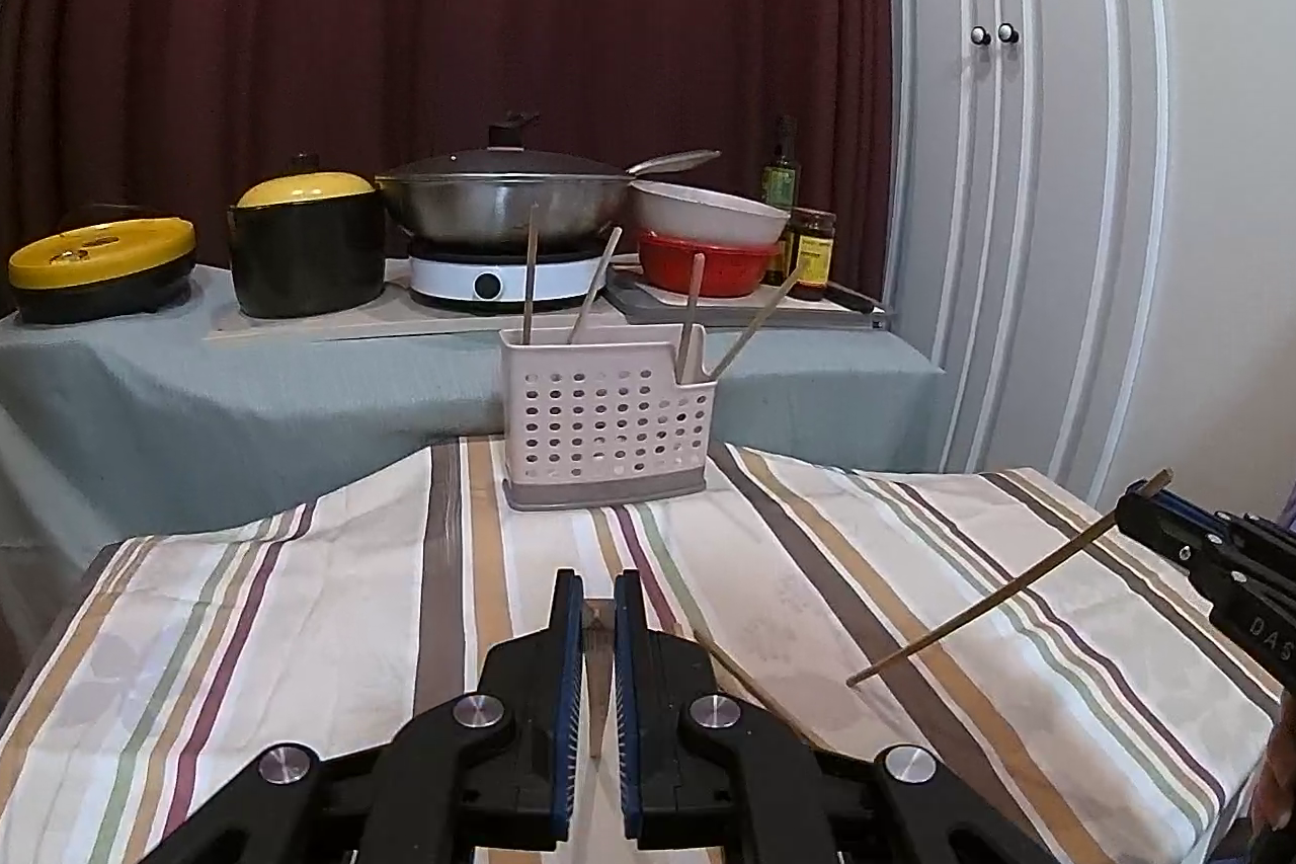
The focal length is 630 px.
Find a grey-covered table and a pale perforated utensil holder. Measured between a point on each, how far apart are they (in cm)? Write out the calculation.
Grey-covered table: at (192, 391), depth ≈ 56.4 cm
Pale perforated utensil holder: at (610, 419), depth ≈ 52.6 cm
Offset across the image ≈ 44.4 cm
Depth offset = 56.4 - 52.6 = 3.8 cm
Distance = √(offset across the image² + depth offset²) = √(44.4² + 3.8²) = 44.6 cm
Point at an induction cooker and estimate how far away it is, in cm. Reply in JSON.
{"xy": [497, 268], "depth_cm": 66.3}
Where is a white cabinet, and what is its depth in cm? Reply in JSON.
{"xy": [1024, 138], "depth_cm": 74.8}
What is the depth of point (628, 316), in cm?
73.8
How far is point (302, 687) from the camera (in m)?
0.33
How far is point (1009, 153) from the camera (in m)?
0.79
